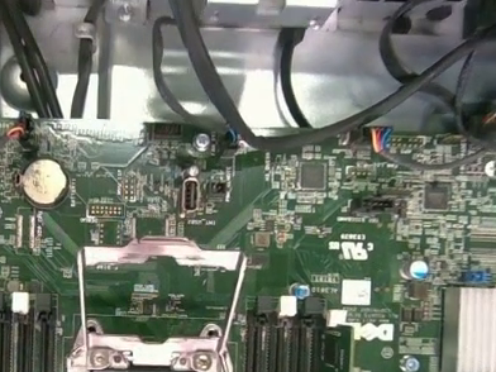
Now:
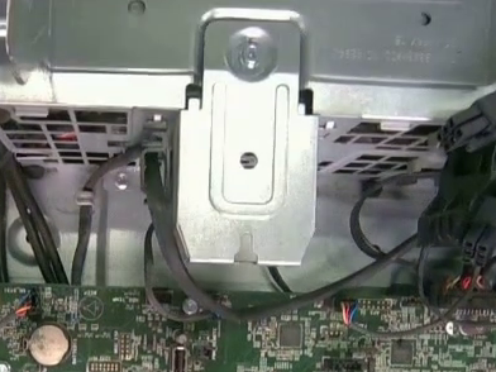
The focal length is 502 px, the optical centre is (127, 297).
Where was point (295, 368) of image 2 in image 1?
[318, 213]
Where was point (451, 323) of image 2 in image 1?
[491, 163]
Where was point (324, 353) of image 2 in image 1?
[350, 196]
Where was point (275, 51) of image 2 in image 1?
out of view
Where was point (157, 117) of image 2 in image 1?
out of view
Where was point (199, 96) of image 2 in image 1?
out of view
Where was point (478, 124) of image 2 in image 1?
out of view
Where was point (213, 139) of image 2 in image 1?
out of view
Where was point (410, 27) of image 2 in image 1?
out of view
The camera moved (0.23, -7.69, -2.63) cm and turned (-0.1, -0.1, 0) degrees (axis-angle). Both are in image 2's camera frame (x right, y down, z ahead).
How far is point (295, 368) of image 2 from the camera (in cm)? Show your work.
In image 1: (318, 213)
Lens distortion: small
Corrected for the turn = (318, 213) rotated by (0.1, 0.1, 0) degrees = (319, 212)
Disparity in y = 212 - 368 = -156 px
Pixels from centre = 212 - 297 = -85 px
Depth = (focal length × move down - pixels from centre × move ahead) / disparity = (502 × (-7.69) - (-85) × (-2.63)) / (-156) = (-3860.38 - 223.55) / (-156) = -4083.93 / (-156) = 26.2 cm
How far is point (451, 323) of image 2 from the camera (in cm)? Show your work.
In image 1: (491, 163)
Lens distortion: too large to triangulate
Depth by eye ≈ 25.8 cm
